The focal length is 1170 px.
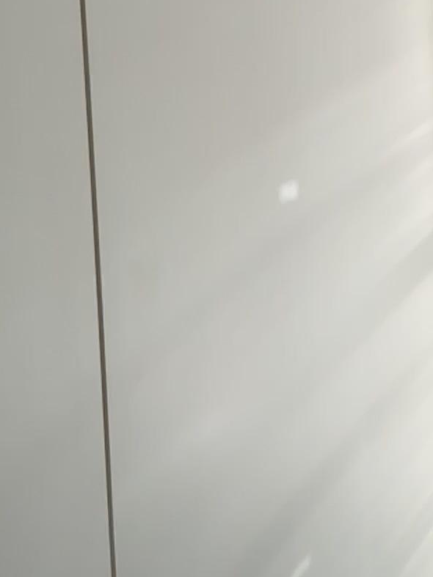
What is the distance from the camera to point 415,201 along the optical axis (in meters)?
2.49

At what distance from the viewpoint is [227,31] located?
189 centimetres

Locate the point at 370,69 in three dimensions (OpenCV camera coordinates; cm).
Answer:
(31, -43, 229)

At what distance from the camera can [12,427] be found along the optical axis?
5.17ft

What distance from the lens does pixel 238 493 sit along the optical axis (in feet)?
6.61

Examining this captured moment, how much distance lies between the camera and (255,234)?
78.8 inches

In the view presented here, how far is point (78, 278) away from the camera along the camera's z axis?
5.42 feet

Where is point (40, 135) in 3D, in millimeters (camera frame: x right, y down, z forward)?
(-234, -204, 1570)

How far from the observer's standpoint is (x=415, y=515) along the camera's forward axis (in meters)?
2.57

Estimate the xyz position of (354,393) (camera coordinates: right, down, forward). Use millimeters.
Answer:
(270, 205, 2318)

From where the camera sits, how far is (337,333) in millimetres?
2252

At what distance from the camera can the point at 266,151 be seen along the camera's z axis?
79.2 inches
